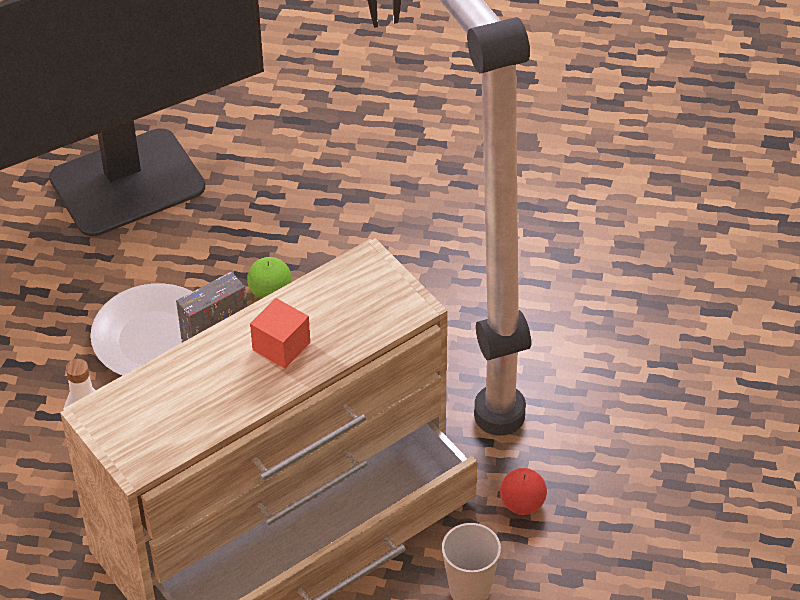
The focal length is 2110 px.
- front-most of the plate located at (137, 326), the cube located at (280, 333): The cube.
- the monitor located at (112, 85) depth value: 3.3 m.
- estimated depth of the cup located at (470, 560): 2.9 m.
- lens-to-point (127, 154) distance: 3.4 m.
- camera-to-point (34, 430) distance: 3.1 m.
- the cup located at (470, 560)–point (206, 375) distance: 0.5 m.
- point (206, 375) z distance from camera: 2.8 m.
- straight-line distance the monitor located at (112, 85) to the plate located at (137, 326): 0.4 m.
